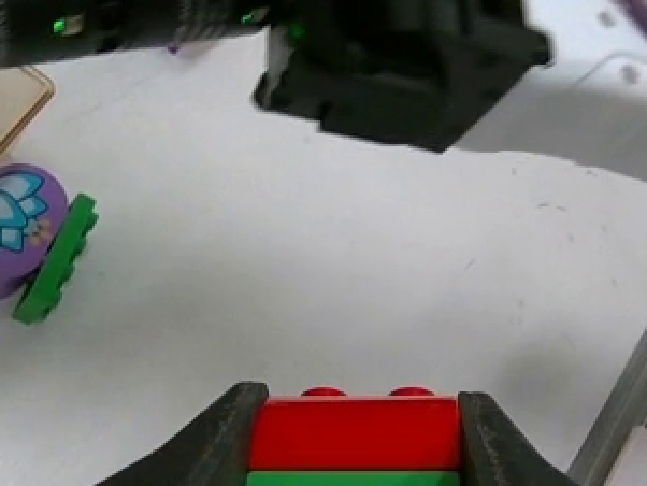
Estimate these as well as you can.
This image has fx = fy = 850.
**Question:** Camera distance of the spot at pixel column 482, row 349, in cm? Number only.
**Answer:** 59.0

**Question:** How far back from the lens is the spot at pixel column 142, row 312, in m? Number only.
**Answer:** 0.463

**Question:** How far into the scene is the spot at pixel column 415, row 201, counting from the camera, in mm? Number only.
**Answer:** 614

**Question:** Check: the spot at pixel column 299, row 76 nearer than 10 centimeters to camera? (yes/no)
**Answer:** no

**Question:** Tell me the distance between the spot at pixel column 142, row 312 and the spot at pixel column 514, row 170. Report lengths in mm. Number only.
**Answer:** 355

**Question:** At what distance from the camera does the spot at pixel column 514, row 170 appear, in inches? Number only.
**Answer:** 27.2

